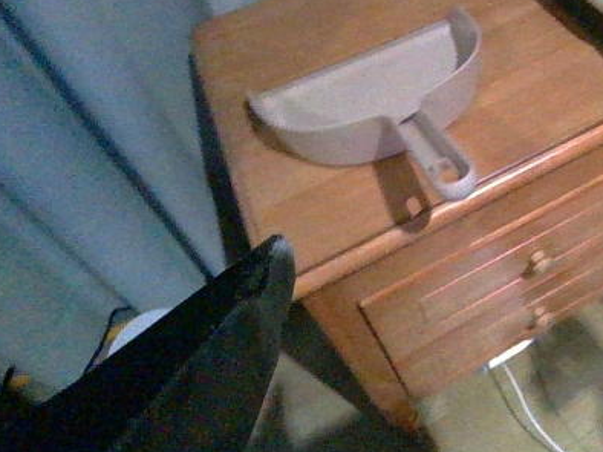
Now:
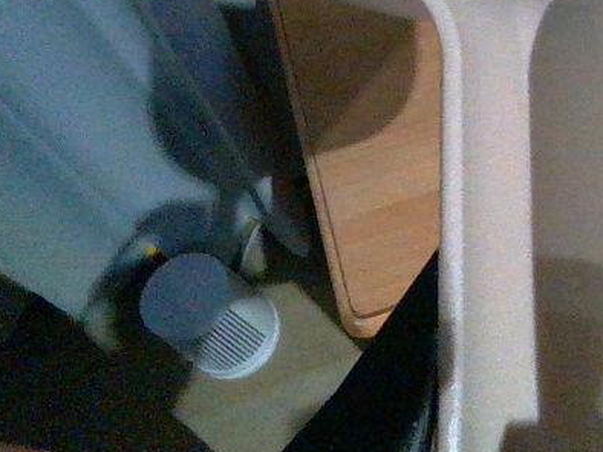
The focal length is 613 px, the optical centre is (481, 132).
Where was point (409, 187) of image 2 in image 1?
[318, 178]
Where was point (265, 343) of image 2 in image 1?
hidden
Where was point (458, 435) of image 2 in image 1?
moved
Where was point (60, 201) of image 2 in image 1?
[24, 283]
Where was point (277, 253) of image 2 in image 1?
hidden
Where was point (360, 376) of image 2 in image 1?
on the gripper
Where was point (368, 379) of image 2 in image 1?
on the gripper
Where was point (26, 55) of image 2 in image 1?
out of view
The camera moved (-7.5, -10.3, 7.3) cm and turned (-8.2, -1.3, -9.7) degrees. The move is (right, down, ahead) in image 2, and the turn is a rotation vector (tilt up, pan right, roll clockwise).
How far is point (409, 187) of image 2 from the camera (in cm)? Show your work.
Match in image 1: (318, 178)
Lens distortion: small
Without the rotation = (318, 178) rotated by (8.2, 1.3, 9.7) degrees = (334, 64)
Parallax in y = 64 − 187 = -123 px
Pixels from centre = 64 − 132 = -68 px
Depth = (focal length × move down − pixels from centre × move ahead) ÷ parallax = (613 × (-10.3) − (-68) × 7.3) ÷ (-123) = (-6313.9 − (-496.4)) ÷ (-123) = -5817.5 ÷ (-123) = 47.3 cm
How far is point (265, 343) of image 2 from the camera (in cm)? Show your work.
Match in image 1: hidden, so can't triangulate
Depth by eye ≈ 85.1 cm
